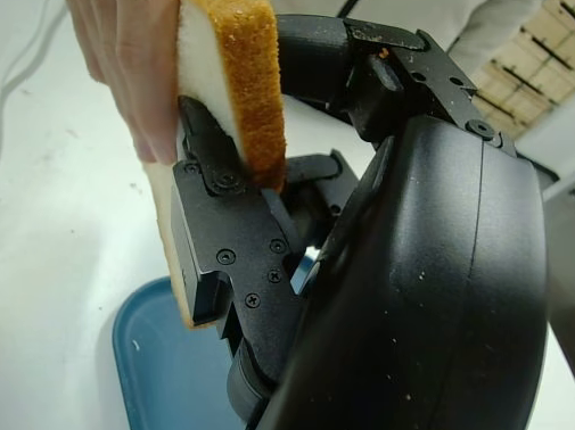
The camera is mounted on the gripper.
farther item, the spot at pixel 309,129 vs the spot at pixel 50,415: the spot at pixel 309,129
the spot at pixel 145,414 depth value: 19.2 centimetres
the spot at pixel 515,56 observed depth: 278.8 centimetres
